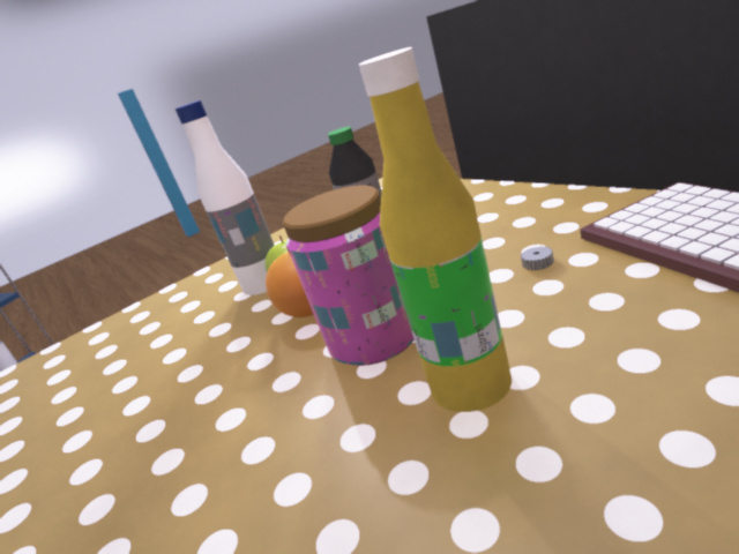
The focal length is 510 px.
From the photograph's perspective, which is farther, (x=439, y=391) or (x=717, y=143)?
(x=717, y=143)

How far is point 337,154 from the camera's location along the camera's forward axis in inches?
24.50

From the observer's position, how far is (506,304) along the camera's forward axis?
454 mm

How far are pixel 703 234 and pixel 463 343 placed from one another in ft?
0.847

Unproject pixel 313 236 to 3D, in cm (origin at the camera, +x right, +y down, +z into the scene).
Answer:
(-4.2, -3.1, 38.0)

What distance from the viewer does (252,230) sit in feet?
1.990

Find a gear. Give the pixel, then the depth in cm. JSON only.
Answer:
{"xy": [537, 257], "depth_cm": 48.8}

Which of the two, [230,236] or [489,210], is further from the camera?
[489,210]

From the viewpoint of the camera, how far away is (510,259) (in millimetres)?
526

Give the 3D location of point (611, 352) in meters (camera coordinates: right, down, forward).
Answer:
(0.171, 0.054, 0.361)

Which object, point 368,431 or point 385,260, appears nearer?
point 368,431

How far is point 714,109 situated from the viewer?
0.657 m

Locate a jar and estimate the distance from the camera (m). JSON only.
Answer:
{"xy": [349, 275], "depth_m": 0.389}

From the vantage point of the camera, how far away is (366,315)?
40.5 centimetres

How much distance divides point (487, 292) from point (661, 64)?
1.835 ft

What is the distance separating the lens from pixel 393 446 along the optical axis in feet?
1.124

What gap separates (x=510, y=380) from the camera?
1.184ft

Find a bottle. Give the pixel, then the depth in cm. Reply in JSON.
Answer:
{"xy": [228, 201], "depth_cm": 58.5}

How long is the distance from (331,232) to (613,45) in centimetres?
58.1

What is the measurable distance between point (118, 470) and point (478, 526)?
0.956ft
